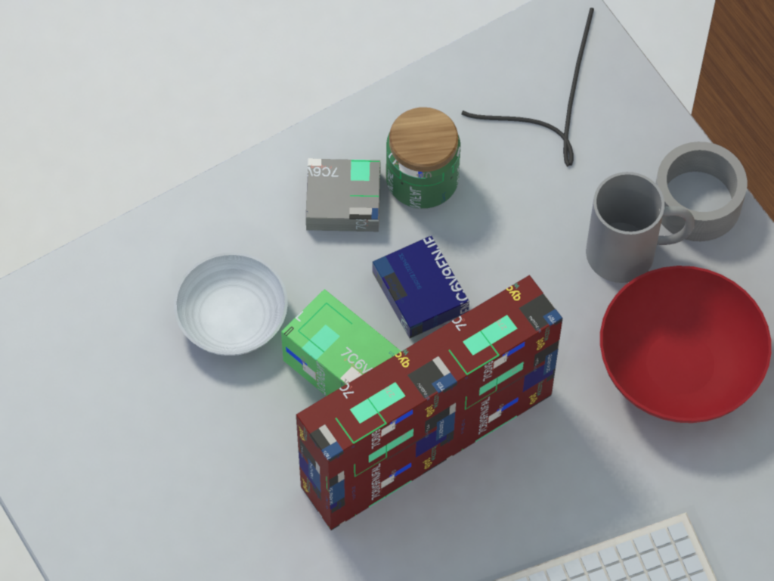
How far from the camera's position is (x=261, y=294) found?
2783mm

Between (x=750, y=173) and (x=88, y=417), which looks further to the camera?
(x=750, y=173)

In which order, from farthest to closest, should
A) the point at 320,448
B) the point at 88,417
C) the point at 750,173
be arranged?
the point at 750,173 → the point at 88,417 → the point at 320,448

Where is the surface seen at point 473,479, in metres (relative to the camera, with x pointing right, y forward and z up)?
(0.089, 2.697, -0.194)

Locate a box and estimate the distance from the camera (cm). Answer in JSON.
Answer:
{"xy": [420, 287], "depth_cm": 276.6}

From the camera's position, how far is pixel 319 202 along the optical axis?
2809 millimetres

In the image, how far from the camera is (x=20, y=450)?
2.709 m

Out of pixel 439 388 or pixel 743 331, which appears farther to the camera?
pixel 743 331

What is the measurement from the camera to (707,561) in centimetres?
264.2

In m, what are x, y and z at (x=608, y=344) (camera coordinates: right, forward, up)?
(0.232, 2.730, -0.056)

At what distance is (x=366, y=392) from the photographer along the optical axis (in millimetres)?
2536

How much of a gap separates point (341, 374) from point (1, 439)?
0.362 metres

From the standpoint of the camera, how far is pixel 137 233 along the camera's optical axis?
2.824 metres

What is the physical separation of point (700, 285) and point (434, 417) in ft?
1.171

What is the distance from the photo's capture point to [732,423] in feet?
8.943

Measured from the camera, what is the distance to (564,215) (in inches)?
111.64

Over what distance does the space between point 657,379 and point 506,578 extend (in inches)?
10.97

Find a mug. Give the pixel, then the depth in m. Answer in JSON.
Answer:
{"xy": [629, 226], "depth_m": 2.825}

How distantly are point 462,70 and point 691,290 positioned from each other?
1.226ft
